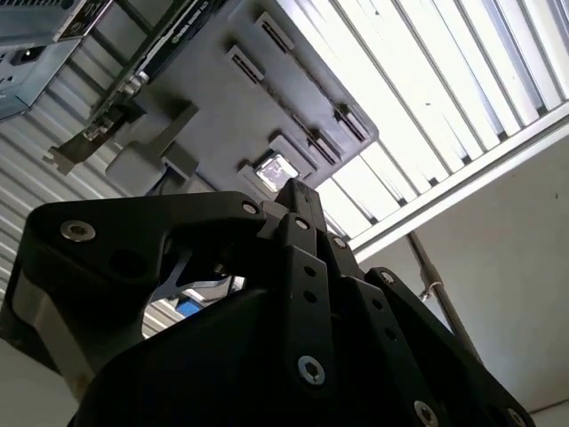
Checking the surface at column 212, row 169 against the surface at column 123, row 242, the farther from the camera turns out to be the surface at column 212, row 169.
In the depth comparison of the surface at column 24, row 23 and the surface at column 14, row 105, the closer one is the surface at column 24, row 23.
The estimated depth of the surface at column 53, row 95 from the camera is 34.5 centimeters.
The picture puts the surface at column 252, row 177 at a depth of 37.1 centimeters.
